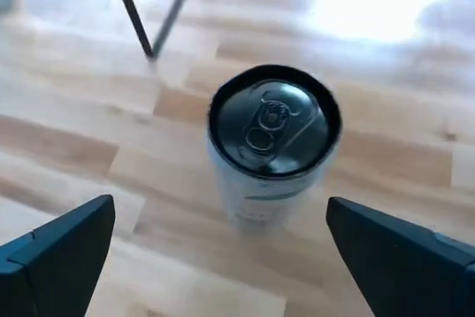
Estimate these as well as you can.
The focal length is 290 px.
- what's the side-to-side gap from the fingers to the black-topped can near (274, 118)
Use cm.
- right: 2.0 centimetres
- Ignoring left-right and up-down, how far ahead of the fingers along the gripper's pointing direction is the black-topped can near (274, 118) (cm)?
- roughly 2.3 centimetres
